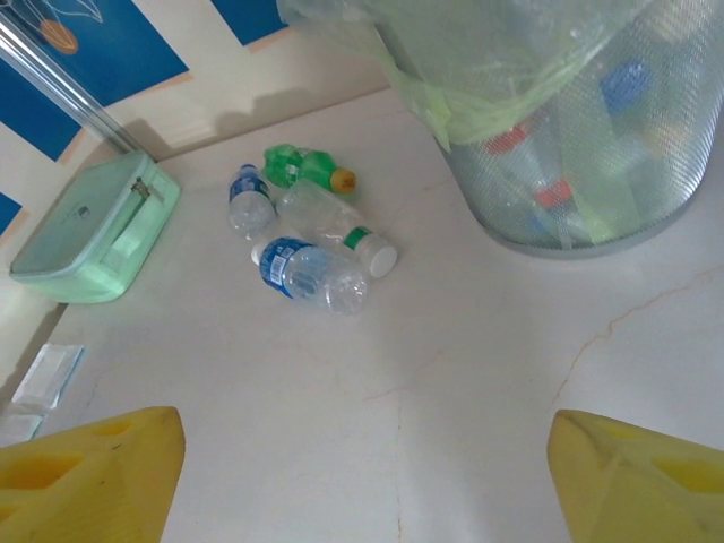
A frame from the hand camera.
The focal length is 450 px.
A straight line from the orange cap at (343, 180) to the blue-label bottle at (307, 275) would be 14cm long.
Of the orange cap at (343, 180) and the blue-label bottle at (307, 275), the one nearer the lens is the blue-label bottle.
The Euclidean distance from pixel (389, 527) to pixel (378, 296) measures 21cm.
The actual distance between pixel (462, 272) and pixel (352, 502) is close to 23cm.
